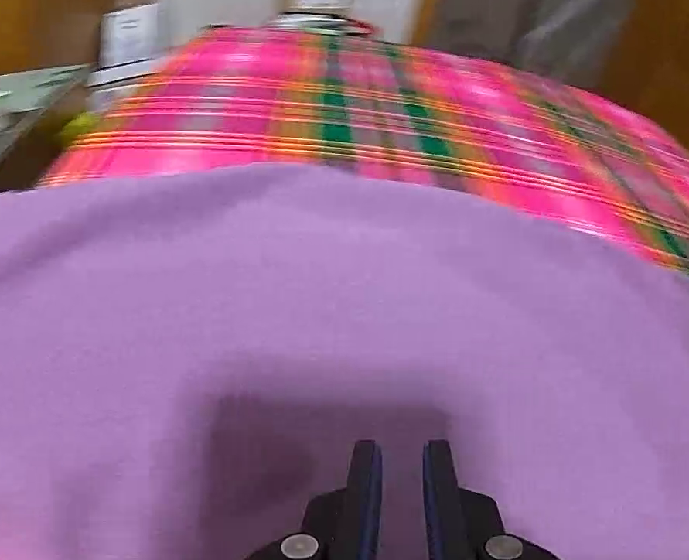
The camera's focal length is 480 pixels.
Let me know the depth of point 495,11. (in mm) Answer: 1528
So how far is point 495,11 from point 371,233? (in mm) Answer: 1735
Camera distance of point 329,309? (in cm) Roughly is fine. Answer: 18
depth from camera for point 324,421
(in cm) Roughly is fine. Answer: 15
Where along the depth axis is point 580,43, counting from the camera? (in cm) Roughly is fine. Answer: 157
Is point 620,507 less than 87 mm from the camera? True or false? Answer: false
